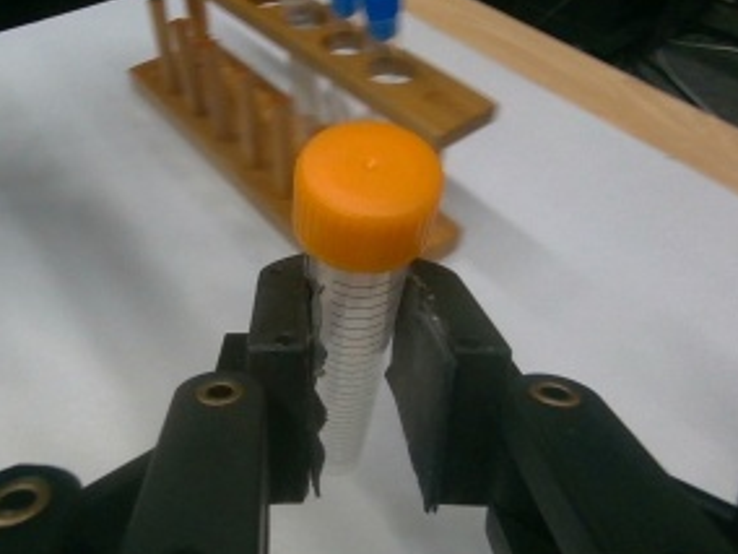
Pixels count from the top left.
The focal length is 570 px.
Question: Which has the lower depth value, the surface at (113, 300) or the surface at (323, 516)? Use a full sentence.
Answer: The nearer to the camera, of the surface at (113, 300) and the surface at (323, 516), is the surface at (323, 516).

Question: I'd like to know the distance between the surface at (120, 461) and the orange cap seen at (367, 196). Use a full sentence.
Answer: A straight line from the surface at (120, 461) to the orange cap seen at (367, 196) would be 19.5cm long.

Question: checking depth order, the surface at (536, 19) or the surface at (559, 214) nearer the camera? Use a full sentence.
Answer: Of the surface at (559, 214) and the surface at (536, 19), the one nearer the lens is the surface at (559, 214).

Question: Can you tell how far the orange cap seen at (367, 196) is from the camera? Tell me briefly.
Answer: The depth of the orange cap seen at (367, 196) is 6.3cm.

Question: In this picture, how far from the camera is the surface at (276, 349)? Use a full sentence.
Answer: As far as I can tell, the surface at (276, 349) is 7.3cm from the camera.

